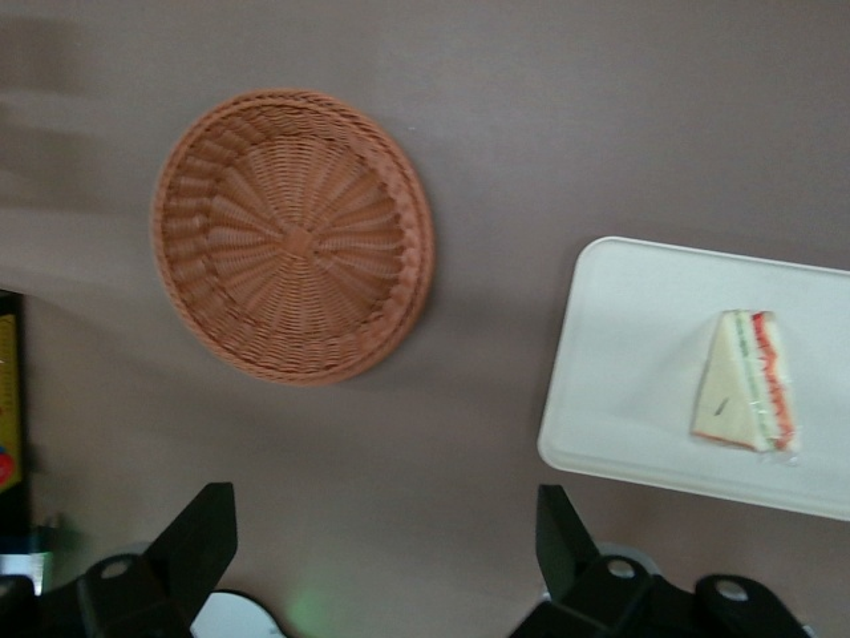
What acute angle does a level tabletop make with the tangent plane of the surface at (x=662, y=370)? 0 degrees.
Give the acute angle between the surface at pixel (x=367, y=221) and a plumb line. 90 degrees.
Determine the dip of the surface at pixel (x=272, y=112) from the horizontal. 61 degrees.
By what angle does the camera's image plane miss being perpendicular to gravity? 15 degrees.
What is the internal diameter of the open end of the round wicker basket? 28 cm.
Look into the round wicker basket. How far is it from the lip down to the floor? 5 cm.
